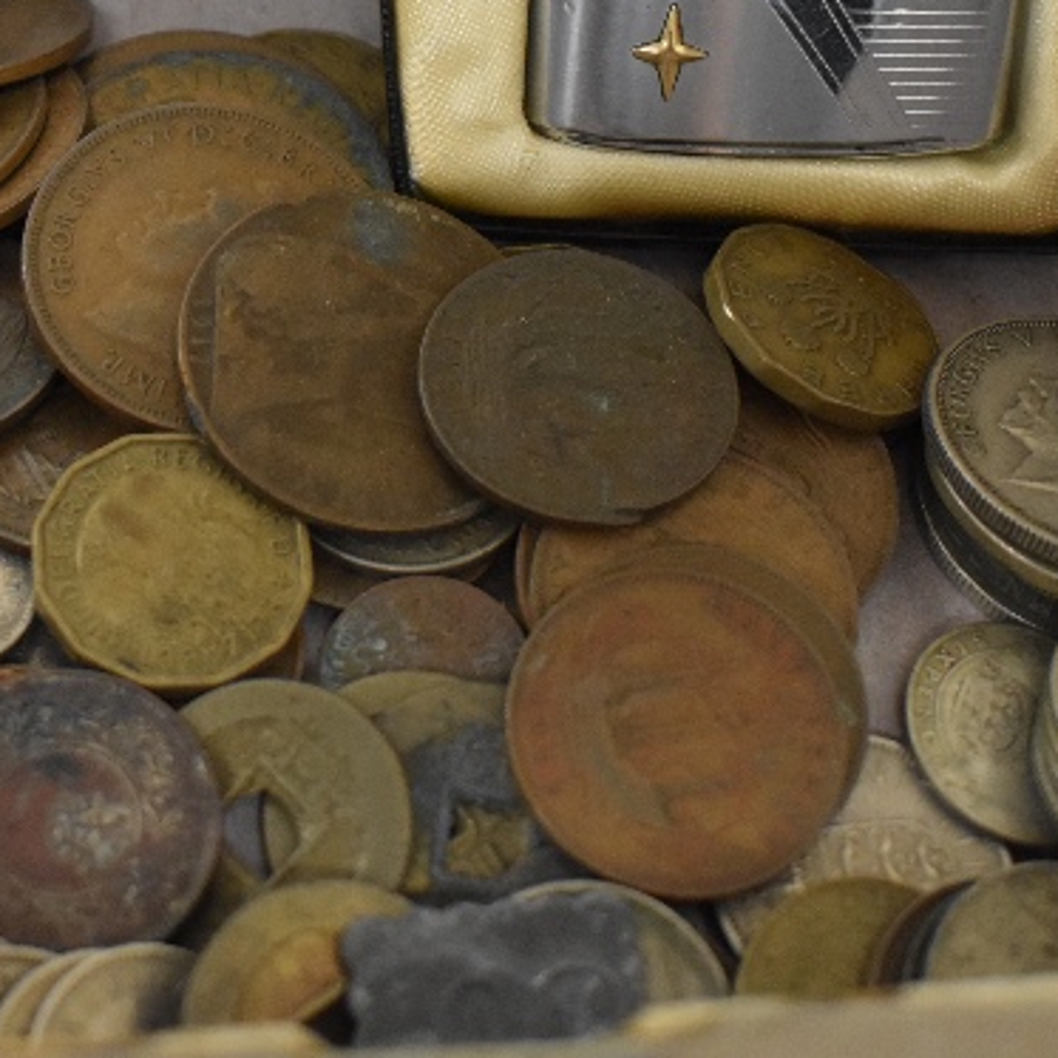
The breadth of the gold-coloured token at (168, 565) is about 2.2 cm.
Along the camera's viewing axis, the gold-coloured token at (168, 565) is 27.0 cm out.
